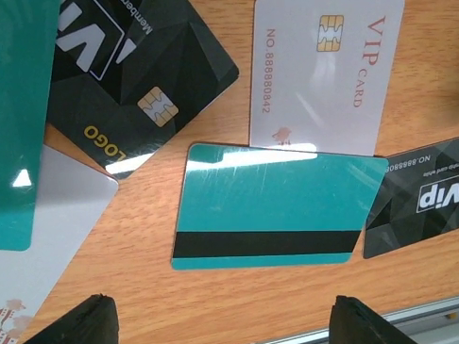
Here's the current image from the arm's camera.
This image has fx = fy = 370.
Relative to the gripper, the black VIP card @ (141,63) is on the left.
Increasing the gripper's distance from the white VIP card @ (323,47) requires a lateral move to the left.
